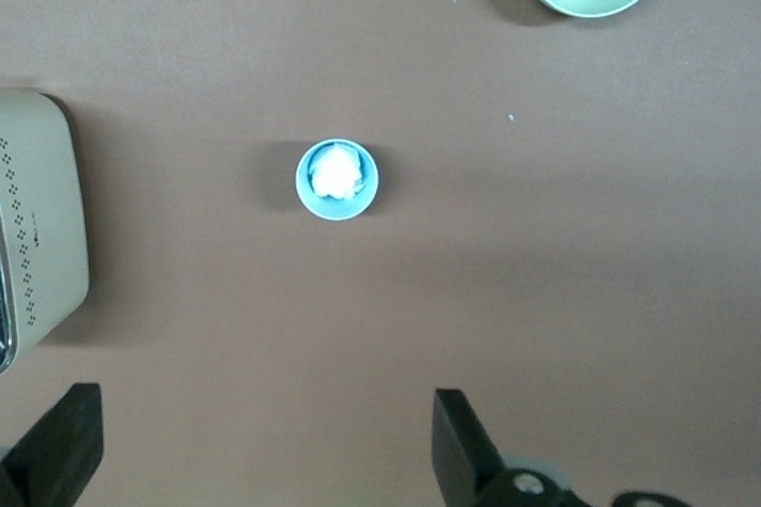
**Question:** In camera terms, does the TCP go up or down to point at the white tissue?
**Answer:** up

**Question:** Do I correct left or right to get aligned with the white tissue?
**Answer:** right

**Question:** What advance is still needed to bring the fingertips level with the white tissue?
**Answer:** about 42.2 cm

